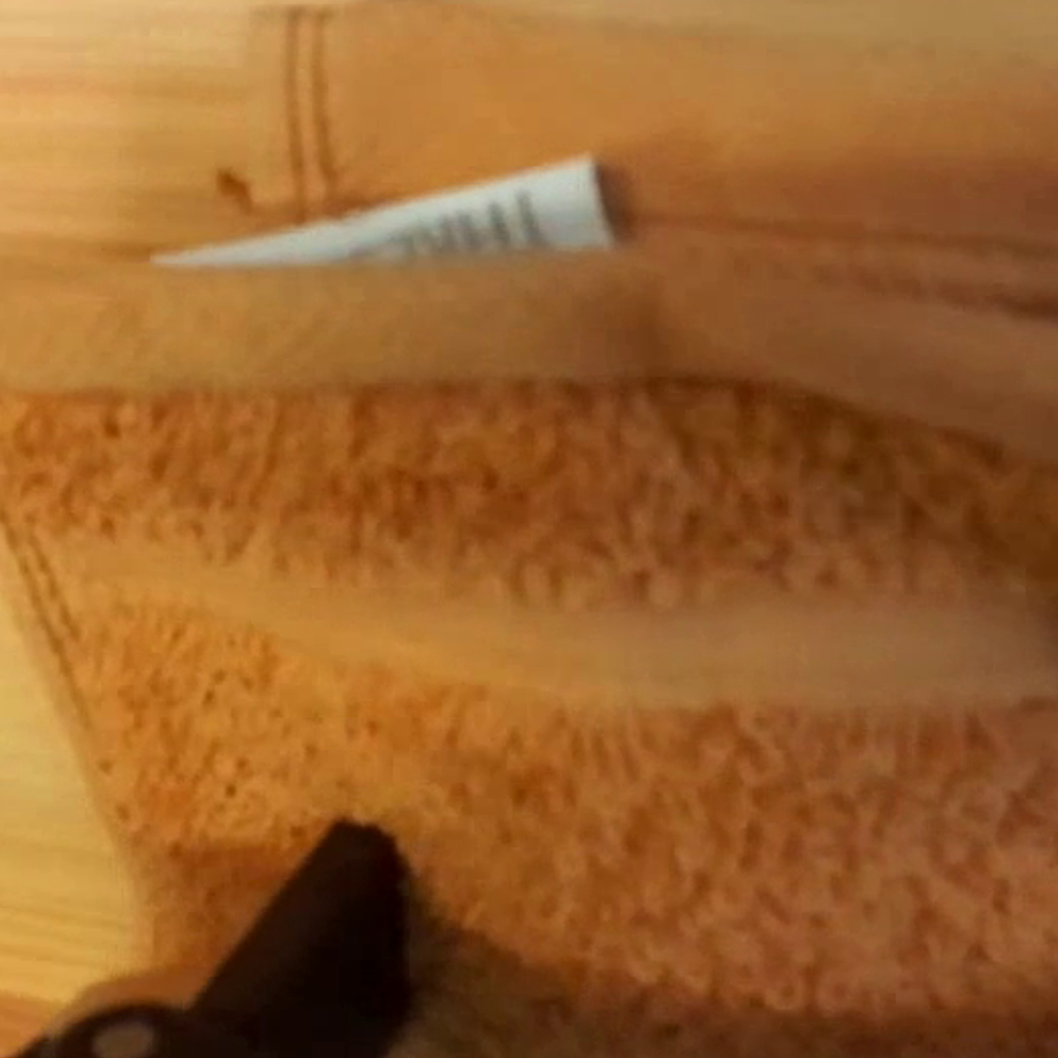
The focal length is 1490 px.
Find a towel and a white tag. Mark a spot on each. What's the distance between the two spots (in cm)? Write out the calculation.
Towel: at (886, 641), depth ≈ 13.3 cm
White tag: at (534, 209), depth ≈ 12.6 cm
Offset across the image ≈ 4.8 cm
Depth offset = 13.3 - 12.6 = 0.7 cm
Distance = √(offset across the image² + depth offset²) = √(4.8² + 0.7²) = 4.9 cm
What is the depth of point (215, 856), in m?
0.158
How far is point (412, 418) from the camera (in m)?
0.136
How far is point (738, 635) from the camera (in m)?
0.134
